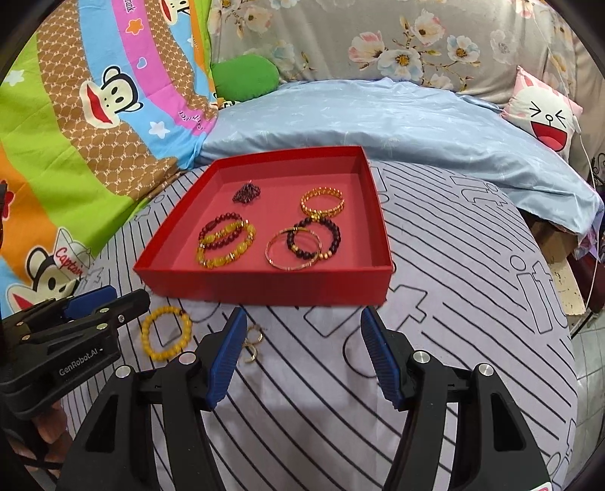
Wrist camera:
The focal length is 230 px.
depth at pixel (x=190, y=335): 19.1 centimetres
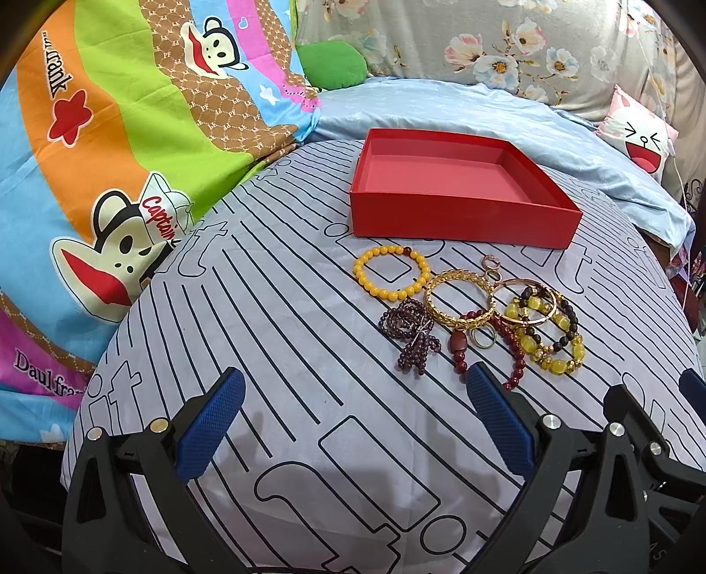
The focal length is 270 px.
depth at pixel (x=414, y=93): 74.8 centimetres
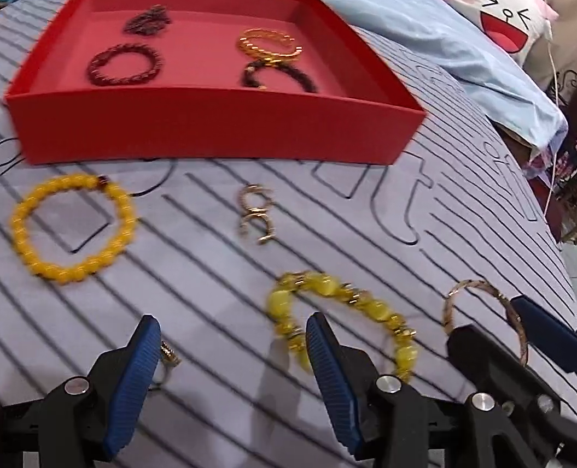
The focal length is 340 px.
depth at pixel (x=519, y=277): 22.7 centimetres
